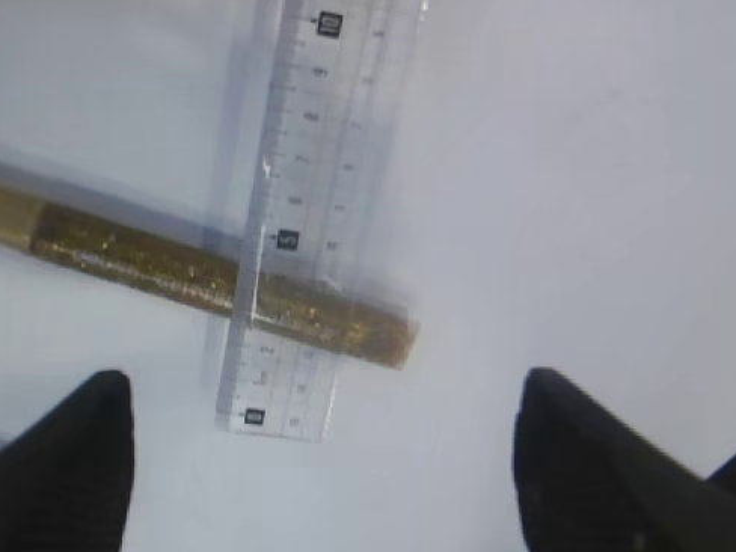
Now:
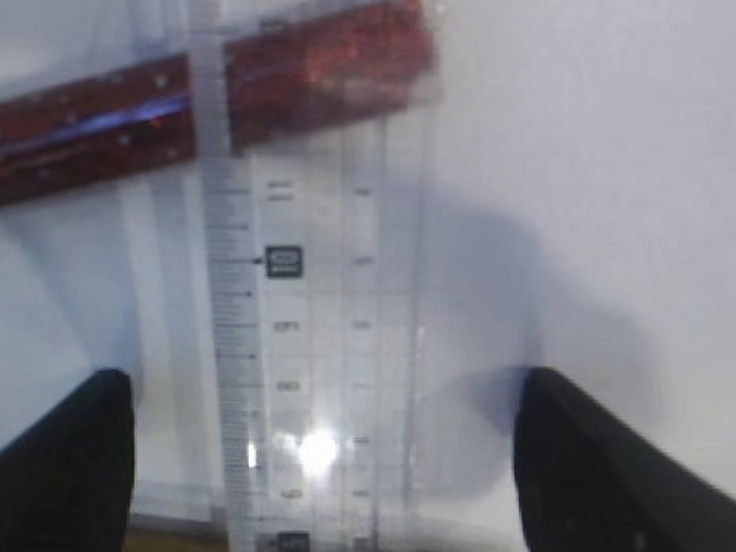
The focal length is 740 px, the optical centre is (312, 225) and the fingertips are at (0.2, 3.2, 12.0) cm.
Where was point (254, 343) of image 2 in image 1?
[297, 79]
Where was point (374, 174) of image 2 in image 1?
out of view
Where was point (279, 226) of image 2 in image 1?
out of view
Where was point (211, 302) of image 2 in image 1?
[274, 47]
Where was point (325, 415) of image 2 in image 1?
[330, 143]
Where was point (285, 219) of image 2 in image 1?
out of view
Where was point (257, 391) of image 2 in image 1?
[291, 116]
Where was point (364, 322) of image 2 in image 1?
[369, 78]
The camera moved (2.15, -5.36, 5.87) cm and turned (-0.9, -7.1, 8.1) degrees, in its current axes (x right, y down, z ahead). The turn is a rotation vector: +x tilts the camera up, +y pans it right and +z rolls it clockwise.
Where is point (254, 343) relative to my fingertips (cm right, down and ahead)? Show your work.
Same point in image 1: (297, 79)
Lens distortion: small
Corrected for the turn = (297, 79) rotated by (0.9, 7.1, -8.1) degrees = (367, 63)
Parallax in y = 63 - 343 = -280 px
Pixels from centre = 63 - 225 = -162 px
Depth = (focal length * move down - pixels from centre * move ahead) / parallax = (740 * (-5.36) - (-162) * 5.87) / (-280) = (-3966.4 - (-950.94)) / (-280) = -3015.46 / (-280) = 10.8 cm
Right of the camera = (x - centre x) * depth / focal length = (254 - 312) * 10.8 / 740 = -0.8 cm
Down from the camera = (y - centre y) * depth / focal length = (343 - 225) * 10.8 / 740 = 1.7 cm
From the fingertips = (right, down, depth) - fingertips = (-0.8, 1.7, 10.8) - (0.2, 3.2, 12.0) = (-1.0, -1.5, -1.2) cm
Would the fingertips close on that exact spot? no
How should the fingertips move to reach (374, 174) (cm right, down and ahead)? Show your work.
Same point in image 1: out of view, so can't triangulate
Depth ~ 10.3 cm
Right of the camera = (x - centre x) * depth / focal length = (374 - 312) * 10.3 / 740 = 0.9 cm
Down from the camera = (y - centre y) * depth / focal length = (174 - 225) * 10.3 / 740 = -0.7 cm
From the fingertips = (right, down, depth) - fingertips = (0.9, -0.7, 10.3) - (0.2, 3.2, 12.0) = (0.7, -3.9, -1.7) cm
Would the fingertips close on that exact spot? no
